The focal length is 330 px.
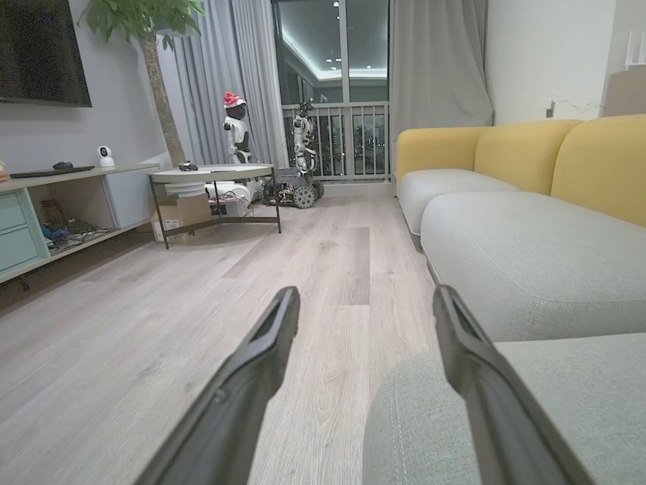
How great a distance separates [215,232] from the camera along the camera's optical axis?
2.540m

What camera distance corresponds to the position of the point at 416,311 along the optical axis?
120.7 centimetres

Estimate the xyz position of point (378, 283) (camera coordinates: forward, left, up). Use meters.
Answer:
(1.471, -0.248, -0.181)

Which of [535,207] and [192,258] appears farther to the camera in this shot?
[192,258]

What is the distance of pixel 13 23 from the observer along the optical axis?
1748 millimetres

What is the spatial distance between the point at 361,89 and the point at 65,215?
2.856 meters

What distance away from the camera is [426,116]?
10.823 feet

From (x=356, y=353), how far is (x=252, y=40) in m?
3.375

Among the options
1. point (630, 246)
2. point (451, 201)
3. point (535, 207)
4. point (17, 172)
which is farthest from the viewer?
point (17, 172)

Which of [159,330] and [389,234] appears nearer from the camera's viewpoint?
[159,330]

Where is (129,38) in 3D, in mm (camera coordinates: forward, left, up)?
(2529, 1373, 1460)

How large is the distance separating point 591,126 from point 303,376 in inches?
56.71

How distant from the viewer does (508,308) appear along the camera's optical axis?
618 millimetres

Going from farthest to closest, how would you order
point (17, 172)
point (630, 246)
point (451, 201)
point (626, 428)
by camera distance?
point (17, 172)
point (451, 201)
point (630, 246)
point (626, 428)

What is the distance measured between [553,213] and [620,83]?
0.982 metres

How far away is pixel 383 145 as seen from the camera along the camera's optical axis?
3.697 m

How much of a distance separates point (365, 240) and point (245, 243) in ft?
2.471

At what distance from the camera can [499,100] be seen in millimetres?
2856

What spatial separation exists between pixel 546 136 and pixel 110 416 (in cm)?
197.1

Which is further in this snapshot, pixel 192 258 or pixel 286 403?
pixel 192 258

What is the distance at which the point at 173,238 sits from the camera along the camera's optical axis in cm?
232.3

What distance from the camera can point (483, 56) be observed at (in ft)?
10.260

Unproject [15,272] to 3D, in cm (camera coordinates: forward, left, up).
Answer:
(150.6, 126.3, -12.3)
